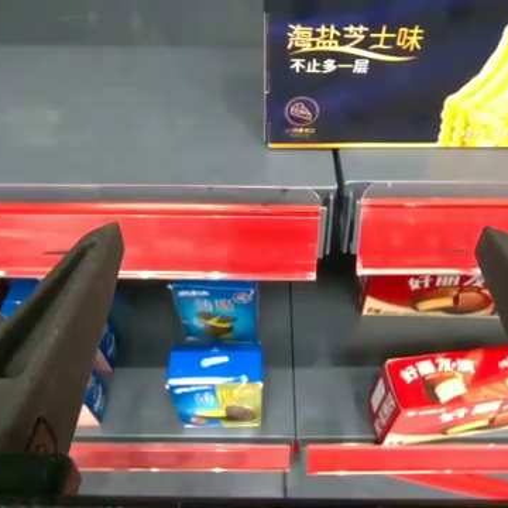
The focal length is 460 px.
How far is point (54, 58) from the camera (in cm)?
30.5
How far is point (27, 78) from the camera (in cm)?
29.1
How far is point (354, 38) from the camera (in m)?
0.204
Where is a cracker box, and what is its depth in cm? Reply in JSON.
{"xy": [400, 72], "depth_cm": 21.6}
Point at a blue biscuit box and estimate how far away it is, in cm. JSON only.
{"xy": [213, 376], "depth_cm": 47.0}
